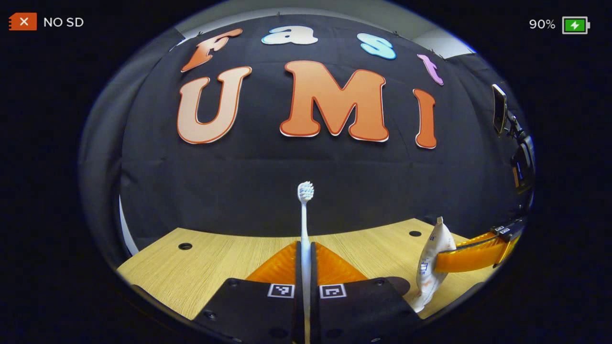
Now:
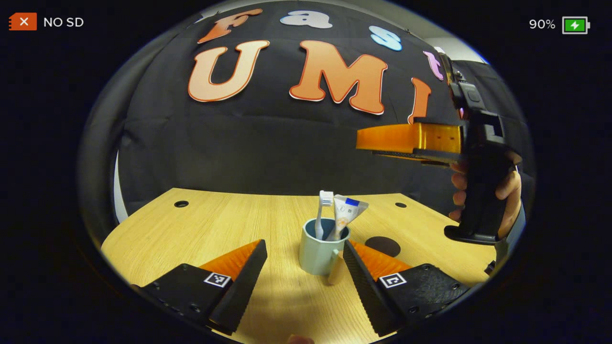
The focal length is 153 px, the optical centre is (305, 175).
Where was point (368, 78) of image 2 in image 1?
[366, 99]
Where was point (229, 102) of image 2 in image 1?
[219, 144]
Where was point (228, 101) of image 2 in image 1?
[218, 143]
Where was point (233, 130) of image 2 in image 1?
[227, 174]
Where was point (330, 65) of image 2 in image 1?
[321, 89]
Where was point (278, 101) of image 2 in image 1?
[269, 141]
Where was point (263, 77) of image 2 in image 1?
[250, 112]
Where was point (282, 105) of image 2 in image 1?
[274, 145]
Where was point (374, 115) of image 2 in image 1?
[379, 143]
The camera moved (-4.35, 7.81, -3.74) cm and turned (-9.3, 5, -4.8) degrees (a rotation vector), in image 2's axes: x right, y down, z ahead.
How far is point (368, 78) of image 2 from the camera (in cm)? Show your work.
In image 1: (366, 99)
Lens distortion: too large to triangulate
Depth by eye ≈ 45.2 cm
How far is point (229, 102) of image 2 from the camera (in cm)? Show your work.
In image 1: (219, 144)
Lens distortion: too large to triangulate
Depth by eye ≈ 41.9 cm
